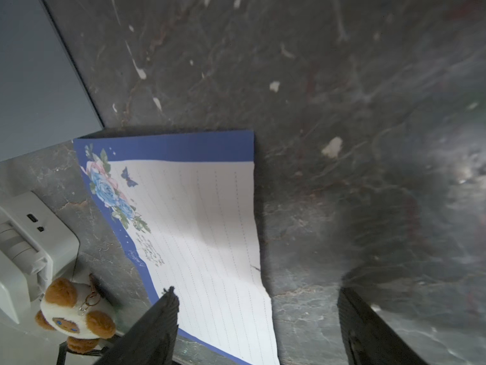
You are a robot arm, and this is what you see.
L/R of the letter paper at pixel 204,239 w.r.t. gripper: Left.
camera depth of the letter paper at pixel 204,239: 12.1 centimetres.
